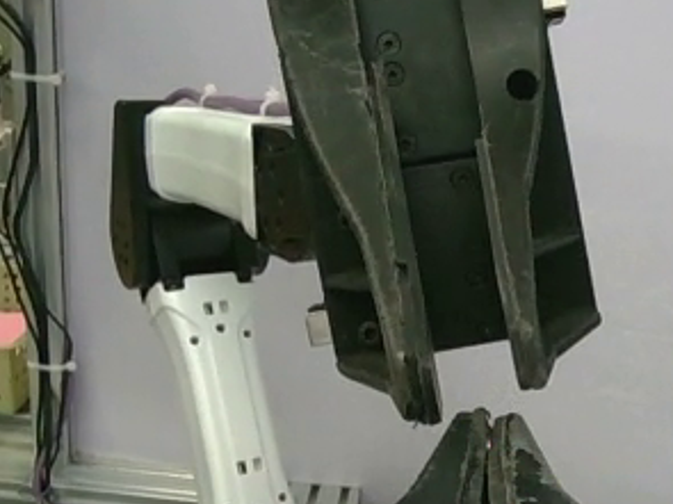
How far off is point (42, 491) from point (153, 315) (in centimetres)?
36.5

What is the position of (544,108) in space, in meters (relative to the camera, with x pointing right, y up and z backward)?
(0.051, 0.035, -0.217)

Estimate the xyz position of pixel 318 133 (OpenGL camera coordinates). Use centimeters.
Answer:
(-0.3, 2.7, -21.3)

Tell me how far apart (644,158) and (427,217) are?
0.58 meters

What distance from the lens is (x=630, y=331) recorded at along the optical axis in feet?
2.64

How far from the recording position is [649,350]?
809 mm

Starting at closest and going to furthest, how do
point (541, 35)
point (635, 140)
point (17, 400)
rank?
point (541, 35)
point (635, 140)
point (17, 400)

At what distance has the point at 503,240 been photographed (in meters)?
0.18

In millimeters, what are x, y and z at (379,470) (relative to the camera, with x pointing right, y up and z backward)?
(44, -218, -886)

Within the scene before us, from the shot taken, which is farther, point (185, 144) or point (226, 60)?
point (226, 60)

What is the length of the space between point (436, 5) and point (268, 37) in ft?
1.79

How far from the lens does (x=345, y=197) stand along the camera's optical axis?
200 millimetres

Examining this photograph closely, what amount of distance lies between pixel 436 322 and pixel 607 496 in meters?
0.72

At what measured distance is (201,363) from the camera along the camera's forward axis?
0.58 m

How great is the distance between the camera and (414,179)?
23.5 centimetres

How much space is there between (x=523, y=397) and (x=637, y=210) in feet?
0.69

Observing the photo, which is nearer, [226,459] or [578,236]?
[578,236]

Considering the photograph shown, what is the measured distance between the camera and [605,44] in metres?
0.73

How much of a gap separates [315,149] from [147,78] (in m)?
0.60

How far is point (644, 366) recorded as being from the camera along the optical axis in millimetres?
814

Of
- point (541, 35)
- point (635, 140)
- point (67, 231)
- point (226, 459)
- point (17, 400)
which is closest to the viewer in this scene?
point (541, 35)

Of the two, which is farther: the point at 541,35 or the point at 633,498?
the point at 633,498

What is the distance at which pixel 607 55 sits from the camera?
0.73 m
